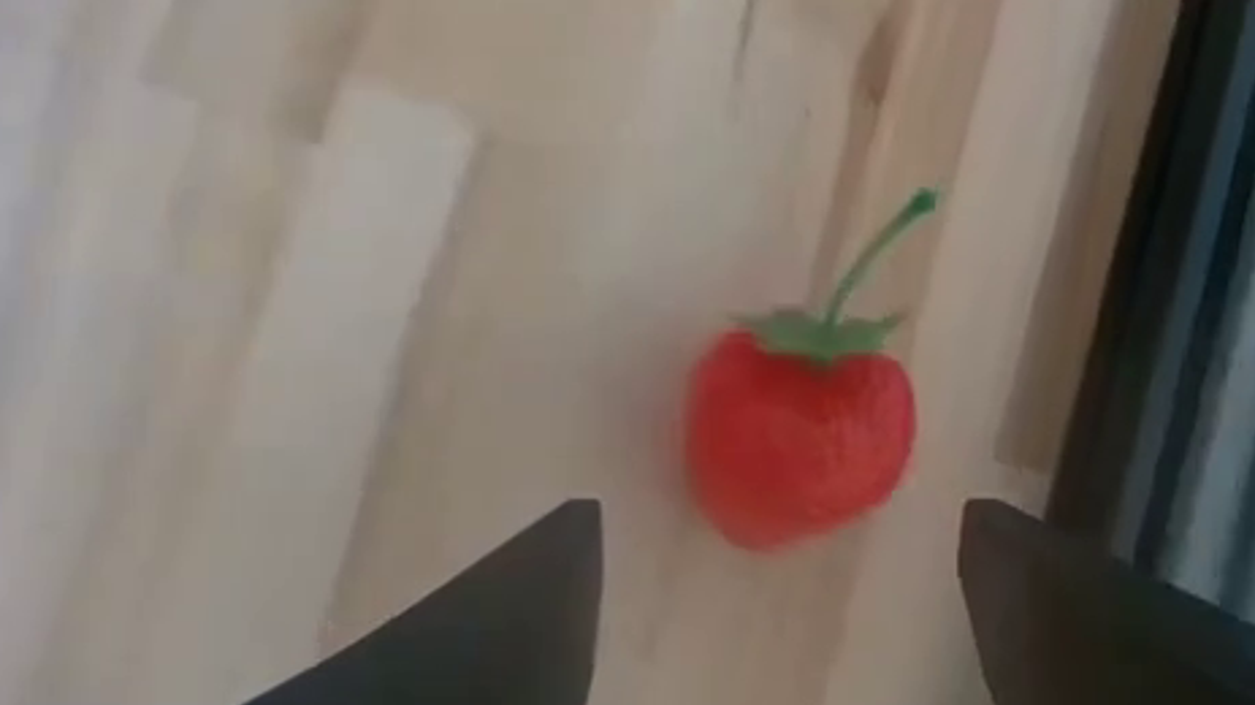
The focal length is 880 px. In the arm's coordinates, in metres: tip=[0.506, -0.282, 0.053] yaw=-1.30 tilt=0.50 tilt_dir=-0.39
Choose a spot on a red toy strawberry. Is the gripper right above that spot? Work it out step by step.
Red toy strawberry: pixel (800, 394)
Going straight down, the gripper lands at: (699, 492)
Offset right in the picture ~ 0.012 m
Offset up in the picture ~ 0.016 m
Picture right, in the arm's axes = (cos(yaw), sin(yaw)) = (cos(-1.30), sin(-1.30)) = (0.267, -0.964)
Picture up, in the arm's axes = (-sin(yaw), cos(yaw)) = (0.964, 0.267)
Move = offset right * picture right + offset up * picture up = 0.012 * (0.267, -0.964) + 0.016 * (0.964, 0.267) = (0.019, -0.007) m
New position = tip + move = (0.506, -0.282) + (0.019, -0.007) = (0.525, -0.289) m
Length of the move = sqrt(0.019**2 + (-0.007)**2) = 0.02025 m
Lined up (within 0.02 m)? 0.02025 >= 0.02, so no
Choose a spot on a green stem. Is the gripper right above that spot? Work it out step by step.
Green stem: pixel (841, 294)
Going straight down, the gripper lands at: (699, 492)
Offset right in the picture ~ 0.028 m
Offset up in the picture ~ 0.035 m
Picture right, in the arm's axes = (cos(yaw), sin(yaw)) = (cos(-1.30), sin(-1.30)) = (0.267, -0.964)
Picture up, in the arm's axes = (-sin(yaw), cos(yaw)) = (0.964, 0.267)
Move = offset right * picture right + offset up * picture up = 0.028 * (0.267, -0.964) + 0.035 * (0.964, 0.267) = (0.041, -0.018) m
New position = tip + move = (0.506, -0.282) + (0.041, -0.018) = (0.547, -0.300) m
Length of the move = sqrt(0.041**2 + (-0.018)**2) = 0.045 m
Lined up (within 0.02 m)? 0.045 >= 0.02, so no
